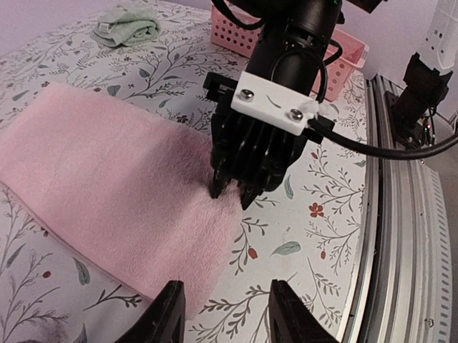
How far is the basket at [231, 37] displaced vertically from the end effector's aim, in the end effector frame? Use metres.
0.130 up
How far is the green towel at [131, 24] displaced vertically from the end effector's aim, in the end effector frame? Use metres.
0.163 up
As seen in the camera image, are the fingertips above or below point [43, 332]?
Above
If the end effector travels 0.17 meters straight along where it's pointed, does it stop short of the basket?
Yes
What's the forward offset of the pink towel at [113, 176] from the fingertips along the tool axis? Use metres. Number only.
0.132
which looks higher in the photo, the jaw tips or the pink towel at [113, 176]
The pink towel at [113, 176]
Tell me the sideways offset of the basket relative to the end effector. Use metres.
0.007 right
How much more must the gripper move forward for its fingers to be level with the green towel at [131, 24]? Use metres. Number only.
0.373
